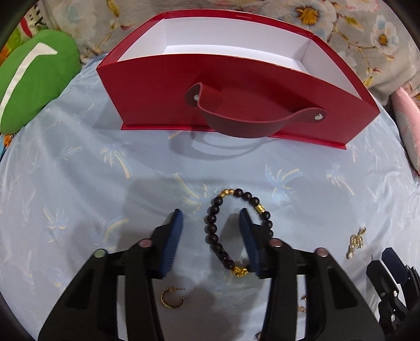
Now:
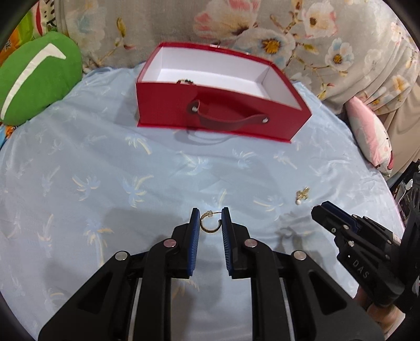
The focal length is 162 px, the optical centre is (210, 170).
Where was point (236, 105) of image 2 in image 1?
[273, 89]
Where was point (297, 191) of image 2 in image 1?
[351, 236]
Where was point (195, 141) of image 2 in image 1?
[202, 152]
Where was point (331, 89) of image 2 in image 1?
[377, 75]
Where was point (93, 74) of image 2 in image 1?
[91, 64]
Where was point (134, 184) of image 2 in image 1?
[102, 232]
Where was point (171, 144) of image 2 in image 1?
[162, 159]
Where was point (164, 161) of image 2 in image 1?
[147, 194]
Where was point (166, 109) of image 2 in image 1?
[153, 102]
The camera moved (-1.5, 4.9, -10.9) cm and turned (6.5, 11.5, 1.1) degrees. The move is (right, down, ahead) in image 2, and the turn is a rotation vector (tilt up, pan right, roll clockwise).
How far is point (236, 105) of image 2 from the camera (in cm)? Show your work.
In image 1: (273, 89)
Lens distortion: too large to triangulate
Depth by eye ~ 24.8 cm
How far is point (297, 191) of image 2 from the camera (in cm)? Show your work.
In image 1: (351, 236)
Lens distortion: too large to triangulate
Depth by eye ~ 24.7 cm
